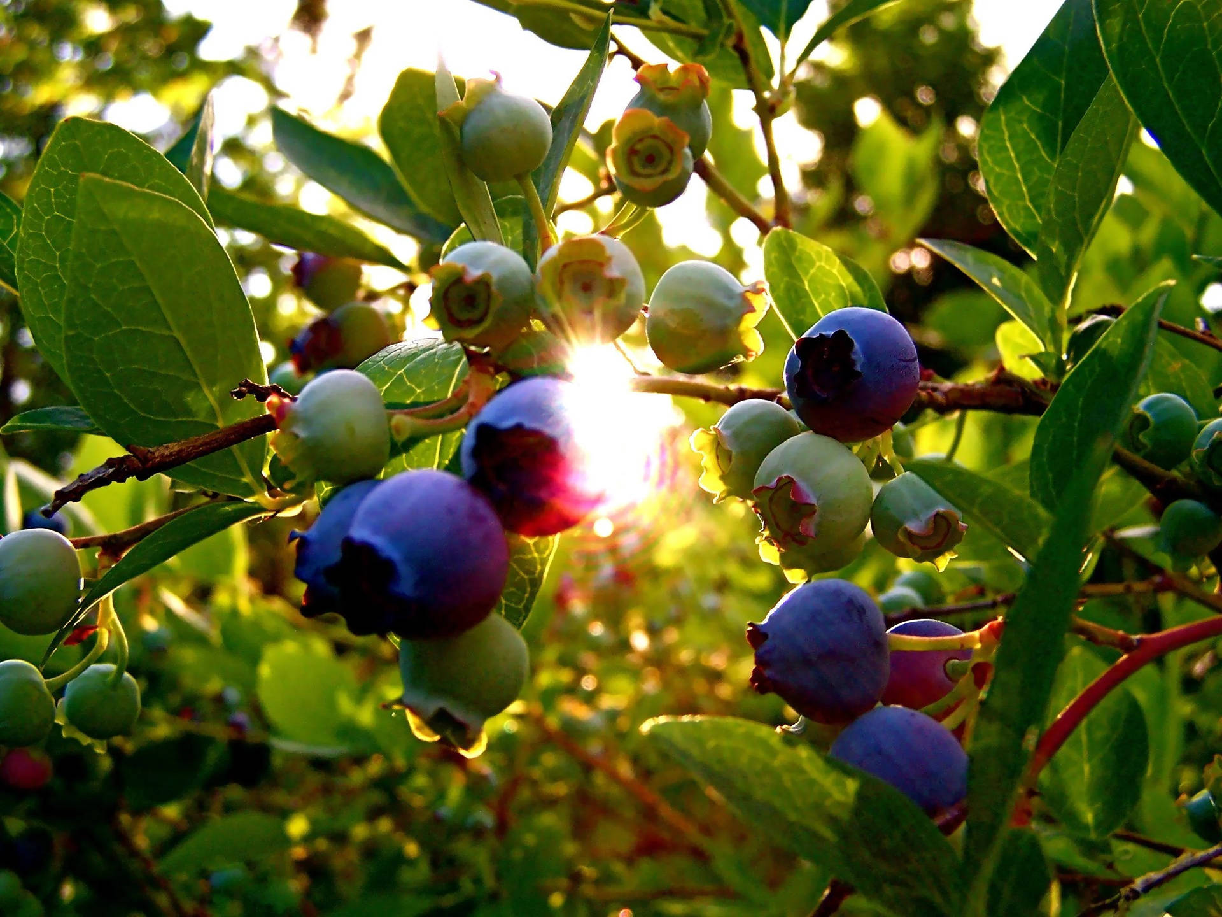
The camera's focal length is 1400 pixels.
What's the physical length of the unripe green berry located at x=463, y=677 (cm)? Reply in plain English. Answer: The object referred to as the unripe green berry located at x=463, y=677 is roughly 1.1 centimetres long.
What width must the gripper clear to close on the ripe blue blueberry located at x=422, y=558 (cm)? Reply in plain English. Answer: The true width of the ripe blue blueberry located at x=422, y=558 is 1.4 centimetres.
How far is the berry stem located at x=536, y=212 from me, looking through this camera (cm)? Reply in plain English. Answer: In camera coordinates, the berry stem located at x=536, y=212 has a depth of 13.2 centimetres.
Not the length, the width: how wide is the green leaf located at x=159, y=329 (cm)? Reply in plain English. Answer: From the image, the width of the green leaf located at x=159, y=329 is estimated at 1.7 centimetres.
Please tell me whether the green leaf located at x=159, y=329 or the ripe blue blueberry located at x=422, y=558 is farther from the camera. Reply in plain English. Answer: From the camera's viewpoint, the farther of the green leaf located at x=159, y=329 and the ripe blue blueberry located at x=422, y=558 is the green leaf.
